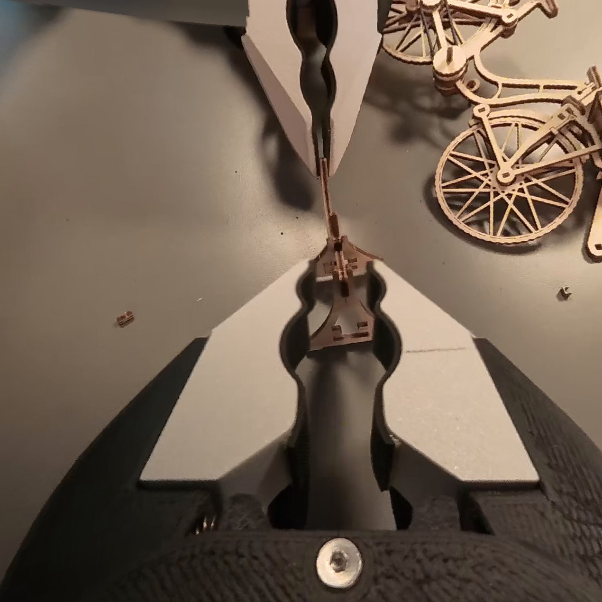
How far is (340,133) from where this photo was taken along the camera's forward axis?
0.175 m

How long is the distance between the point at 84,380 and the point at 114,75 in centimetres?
20.3

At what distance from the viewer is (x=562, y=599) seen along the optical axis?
0.143 feet

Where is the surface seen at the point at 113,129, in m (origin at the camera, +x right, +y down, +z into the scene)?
(-0.108, -0.102, 0.240)

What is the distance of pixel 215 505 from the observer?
0.065m

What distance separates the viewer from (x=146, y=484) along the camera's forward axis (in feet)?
0.221

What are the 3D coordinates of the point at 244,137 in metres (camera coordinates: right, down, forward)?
(-0.030, -0.094, 0.223)

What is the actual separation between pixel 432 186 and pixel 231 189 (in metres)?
0.105

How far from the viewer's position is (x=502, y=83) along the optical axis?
18.0 centimetres

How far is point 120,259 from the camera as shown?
0.199 metres

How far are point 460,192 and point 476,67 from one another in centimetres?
7.0

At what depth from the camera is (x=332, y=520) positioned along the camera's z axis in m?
0.135

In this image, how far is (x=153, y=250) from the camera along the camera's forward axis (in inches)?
7.79

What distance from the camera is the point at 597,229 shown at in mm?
161

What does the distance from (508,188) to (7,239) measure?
0.251 meters

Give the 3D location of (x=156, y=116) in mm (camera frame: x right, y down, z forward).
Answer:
(-84, -111, 240)
